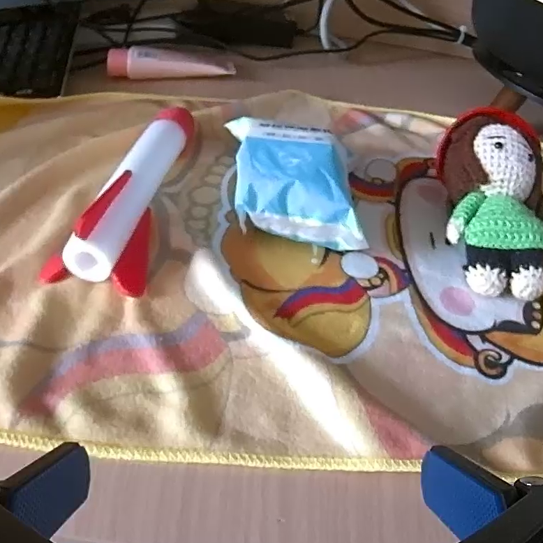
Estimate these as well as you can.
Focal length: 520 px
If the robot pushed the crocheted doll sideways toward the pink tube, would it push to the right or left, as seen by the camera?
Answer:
Left.
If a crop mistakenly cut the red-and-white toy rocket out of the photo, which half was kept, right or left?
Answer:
Right.
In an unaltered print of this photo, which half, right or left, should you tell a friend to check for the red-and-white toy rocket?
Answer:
Left.
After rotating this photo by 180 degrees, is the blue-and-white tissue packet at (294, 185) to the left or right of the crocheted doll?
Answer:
Right.
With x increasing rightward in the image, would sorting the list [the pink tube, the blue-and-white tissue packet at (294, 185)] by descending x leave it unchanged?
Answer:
No.
